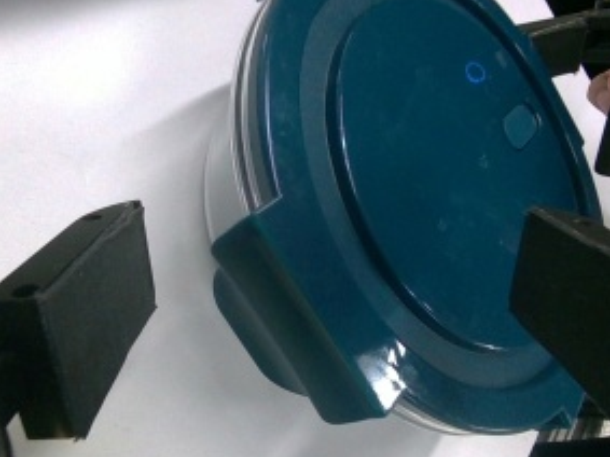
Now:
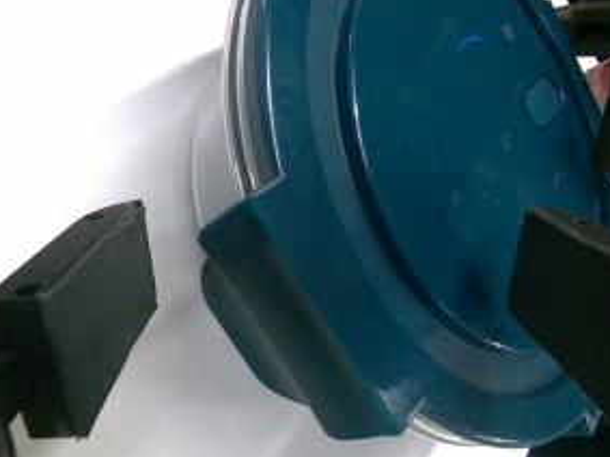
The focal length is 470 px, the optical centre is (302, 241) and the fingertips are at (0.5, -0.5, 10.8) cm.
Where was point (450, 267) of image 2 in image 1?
[432, 275]
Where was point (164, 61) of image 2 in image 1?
[178, 97]
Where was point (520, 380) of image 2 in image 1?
[500, 376]
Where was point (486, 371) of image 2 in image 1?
[467, 367]
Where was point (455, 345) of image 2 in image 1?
[438, 343]
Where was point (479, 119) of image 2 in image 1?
[458, 148]
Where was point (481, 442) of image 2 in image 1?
[465, 429]
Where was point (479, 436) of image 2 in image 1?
[462, 423]
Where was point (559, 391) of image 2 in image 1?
[539, 387]
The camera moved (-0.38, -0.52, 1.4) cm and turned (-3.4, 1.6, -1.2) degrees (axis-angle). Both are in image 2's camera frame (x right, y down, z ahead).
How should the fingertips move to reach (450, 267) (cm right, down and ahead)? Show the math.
Same point in image 1: (432, 275)
Lens distortion: small
Without the rotation = (432, 275) rotated by (3.4, -1.6, 1.2) degrees = (417, 249)
Parallax in x = 417 − 450 = -33 px
Pixels from centre = 417 − 302 = 115 px
Depth = (focal length × move right − pixels from centre × move ahead) / parallax = (470 × (-0.38) − 115 × 1.4) / (-33) = (-178.6 − 161) / (-33) = -339.6 / (-33) = 10.3 cm
Right of the camera = (x − centre x) × depth / focal length = (450 − 302) × 10.3 / 470 = 3.2 cm
Down from the camera = (y − centre y) × depth / focal length = (267 − 241) × 10.3 / 470 = 0.6 cm
From the fingertips = (right, down, depth) − fingertips = (3.2, 0.6, 10.3) − (0.5, -0.5, 10.8) = (2.7, 1.1, -0.5) cm
Between the fingers? maybe
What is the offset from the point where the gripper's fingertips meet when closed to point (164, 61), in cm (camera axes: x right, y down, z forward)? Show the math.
Same point in image 1: (178, 97)
Lens distortion: small
Without the rotation = (178, 97) rotated by (3.4, -1.6, 1.2) degrees = (165, 62)
Parallax in x = 165 − 164 = 1 px, too small to triangulate
Estimated depth ≈ 14.8 cm
Right of the camera = (x − centre x) × depth / focal length = (164 − 302) × 14.8 / 470 = -4.3 cm
Down from the camera = (y − centre y) × depth / focal length = (61 − 241) × 14.8 / 470 = -5.7 cm
From the fingertips = (right, down, depth) − fingertips = (-4.3, -5.7, 14.8) − (0.5, -0.5, 10.8) = (-4.8, -5.2, 4.0) cm
Between the fingers? no
